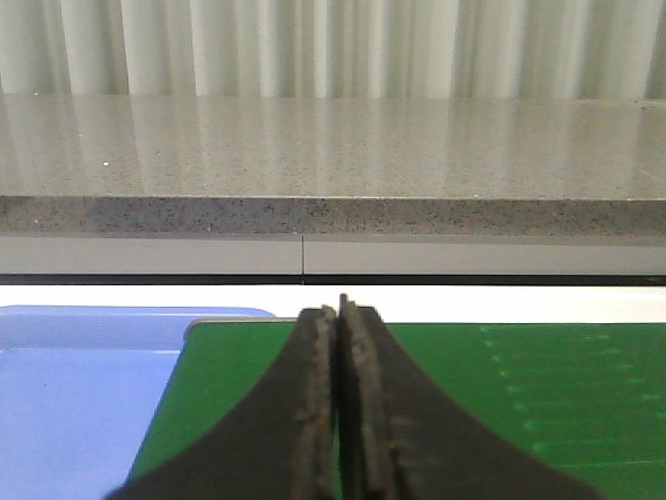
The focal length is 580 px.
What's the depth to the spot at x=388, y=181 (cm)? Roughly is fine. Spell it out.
sixty centimetres
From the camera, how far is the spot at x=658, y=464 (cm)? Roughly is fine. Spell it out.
twenty-eight centimetres
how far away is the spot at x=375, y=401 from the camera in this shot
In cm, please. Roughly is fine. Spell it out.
eight centimetres
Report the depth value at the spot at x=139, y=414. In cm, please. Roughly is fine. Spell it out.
forty-one centimetres
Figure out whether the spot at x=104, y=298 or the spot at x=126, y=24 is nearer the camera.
the spot at x=104, y=298
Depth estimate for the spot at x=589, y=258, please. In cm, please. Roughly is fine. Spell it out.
fifty-eight centimetres
